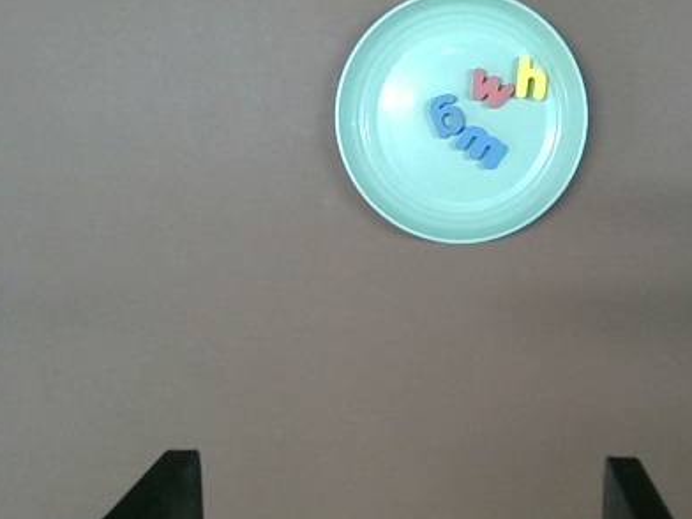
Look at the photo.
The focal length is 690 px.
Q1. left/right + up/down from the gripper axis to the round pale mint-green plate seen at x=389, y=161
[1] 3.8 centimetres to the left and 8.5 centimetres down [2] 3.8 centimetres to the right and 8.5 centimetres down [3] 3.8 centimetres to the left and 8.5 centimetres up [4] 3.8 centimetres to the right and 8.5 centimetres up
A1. [3] 3.8 centimetres to the left and 8.5 centimetres up

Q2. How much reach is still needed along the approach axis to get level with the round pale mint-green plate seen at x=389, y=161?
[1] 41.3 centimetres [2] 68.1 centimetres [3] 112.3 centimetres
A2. [1] 41.3 centimetres

